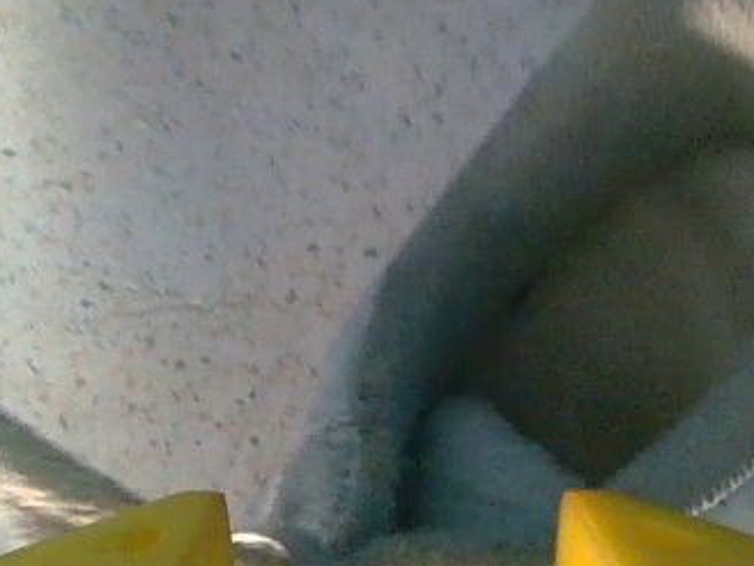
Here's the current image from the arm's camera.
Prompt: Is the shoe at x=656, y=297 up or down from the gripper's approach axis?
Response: Down.

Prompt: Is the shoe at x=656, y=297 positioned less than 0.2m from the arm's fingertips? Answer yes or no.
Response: Yes.

